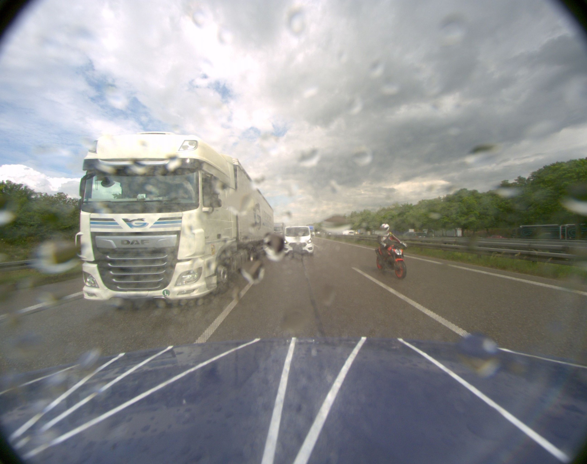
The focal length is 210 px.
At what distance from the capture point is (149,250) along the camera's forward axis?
3919 millimetres

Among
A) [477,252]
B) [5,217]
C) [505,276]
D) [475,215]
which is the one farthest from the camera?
[475,215]

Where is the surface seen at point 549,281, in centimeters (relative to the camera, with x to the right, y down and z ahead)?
(719, 133, 581)

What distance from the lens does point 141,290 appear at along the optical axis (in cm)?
398

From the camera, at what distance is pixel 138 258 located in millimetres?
3976

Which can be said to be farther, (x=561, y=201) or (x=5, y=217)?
(x=561, y=201)

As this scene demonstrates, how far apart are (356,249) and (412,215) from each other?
55.9 metres

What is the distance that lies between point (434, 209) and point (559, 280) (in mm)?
68486

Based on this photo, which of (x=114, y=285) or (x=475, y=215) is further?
(x=475, y=215)

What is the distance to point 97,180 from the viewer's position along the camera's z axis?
4215mm

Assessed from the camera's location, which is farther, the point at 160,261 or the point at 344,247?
the point at 344,247

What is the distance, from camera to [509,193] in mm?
37995

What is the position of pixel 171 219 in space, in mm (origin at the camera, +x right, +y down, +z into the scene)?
(-2330, -283, 3913)

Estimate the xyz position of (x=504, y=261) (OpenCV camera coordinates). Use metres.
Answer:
(8.16, 1.04, 8.02)

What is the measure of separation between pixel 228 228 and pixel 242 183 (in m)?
2.48

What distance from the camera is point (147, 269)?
4.01m

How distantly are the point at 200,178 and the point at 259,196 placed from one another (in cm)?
738

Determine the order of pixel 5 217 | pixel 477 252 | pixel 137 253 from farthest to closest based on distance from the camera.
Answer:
pixel 5 217 → pixel 477 252 → pixel 137 253

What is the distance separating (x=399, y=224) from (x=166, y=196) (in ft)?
255

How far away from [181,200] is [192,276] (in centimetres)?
349

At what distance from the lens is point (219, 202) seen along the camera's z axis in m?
5.30

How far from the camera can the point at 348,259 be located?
1141cm

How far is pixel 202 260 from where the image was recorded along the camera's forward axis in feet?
13.8
